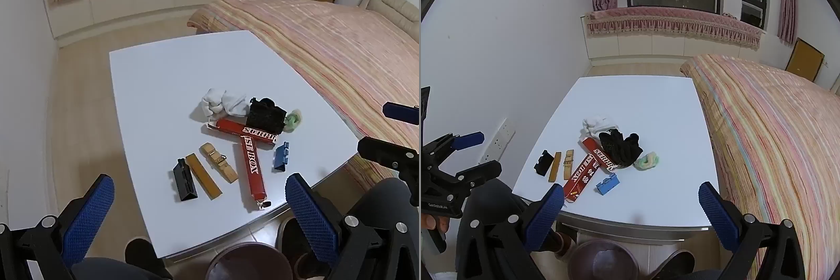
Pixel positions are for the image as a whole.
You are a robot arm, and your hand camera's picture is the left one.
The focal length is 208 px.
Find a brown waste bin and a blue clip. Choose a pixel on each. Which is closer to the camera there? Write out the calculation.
Brown waste bin: pixel (244, 273), depth ≈ 50.3 cm
Blue clip: pixel (281, 158), depth ≈ 23.7 cm
Depths: 23.7 < 50.3
Closer to the camera: blue clip
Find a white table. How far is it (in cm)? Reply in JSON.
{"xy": [164, 80], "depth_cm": 34.0}
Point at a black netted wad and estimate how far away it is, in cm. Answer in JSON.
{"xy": [266, 113], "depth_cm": 25.6}
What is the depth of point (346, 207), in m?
0.501
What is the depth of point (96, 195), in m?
0.085
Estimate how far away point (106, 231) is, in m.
0.588
